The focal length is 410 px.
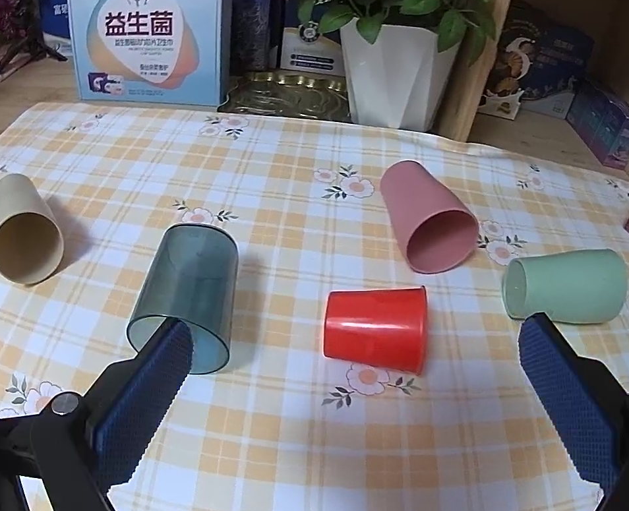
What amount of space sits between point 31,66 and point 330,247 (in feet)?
2.766

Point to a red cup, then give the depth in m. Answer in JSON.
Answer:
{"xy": [376, 329], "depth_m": 0.255}

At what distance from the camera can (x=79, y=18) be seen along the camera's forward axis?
18.86 inches

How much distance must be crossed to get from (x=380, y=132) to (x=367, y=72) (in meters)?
0.082

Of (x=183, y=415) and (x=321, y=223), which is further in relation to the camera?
(x=321, y=223)

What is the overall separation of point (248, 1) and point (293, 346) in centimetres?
56.7

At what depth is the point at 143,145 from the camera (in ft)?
1.497

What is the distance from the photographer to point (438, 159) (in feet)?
1.586

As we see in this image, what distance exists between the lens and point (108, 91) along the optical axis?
0.575m

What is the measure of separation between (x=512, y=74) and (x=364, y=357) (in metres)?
0.616

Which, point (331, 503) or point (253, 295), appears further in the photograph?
point (253, 295)

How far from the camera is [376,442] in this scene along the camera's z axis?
24.9 centimetres

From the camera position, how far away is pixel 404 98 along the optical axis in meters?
0.486

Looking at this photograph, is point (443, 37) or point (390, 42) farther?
point (390, 42)

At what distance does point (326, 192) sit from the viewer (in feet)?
1.403

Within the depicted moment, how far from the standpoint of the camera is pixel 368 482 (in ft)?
0.751

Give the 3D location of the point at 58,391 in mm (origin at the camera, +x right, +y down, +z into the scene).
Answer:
(-185, 104, 240)

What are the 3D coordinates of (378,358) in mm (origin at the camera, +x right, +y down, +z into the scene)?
(41, 70, 265)
